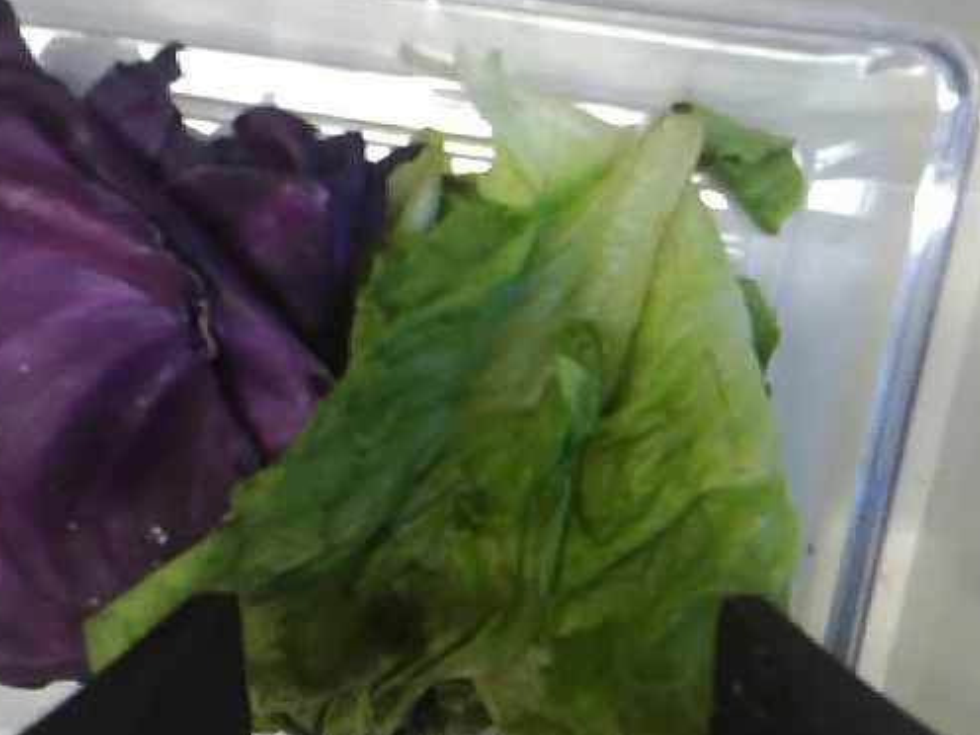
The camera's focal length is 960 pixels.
to point at the cabbage at 83,352 how must the gripper move in left right and up down
Answer:
5.5 centimeters left and 3.1 centimeters up to line up with the cabbage at 83,352.
What forward advance puts the fingertips level with the cabbage at 83,352?
Answer:
Roughly 3.0 centimeters.
